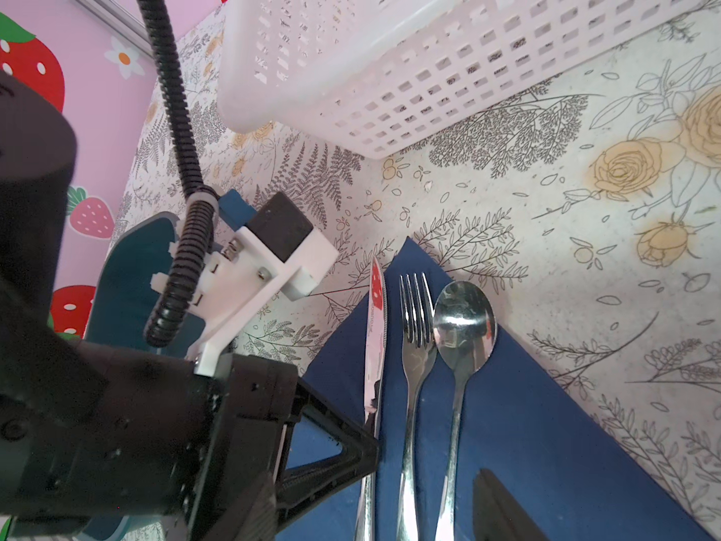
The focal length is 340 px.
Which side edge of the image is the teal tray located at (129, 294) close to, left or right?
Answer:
left
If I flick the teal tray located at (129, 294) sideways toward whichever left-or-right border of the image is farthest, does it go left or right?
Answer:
right
